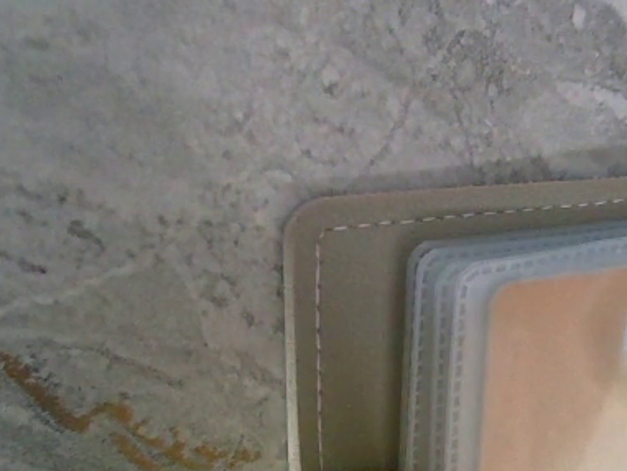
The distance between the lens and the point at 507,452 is 8 centimeters.
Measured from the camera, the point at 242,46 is 7 centimeters away.
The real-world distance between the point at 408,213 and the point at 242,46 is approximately 3 centimeters.
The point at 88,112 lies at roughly 7 centimeters from the camera.
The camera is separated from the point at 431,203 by 8 centimeters.
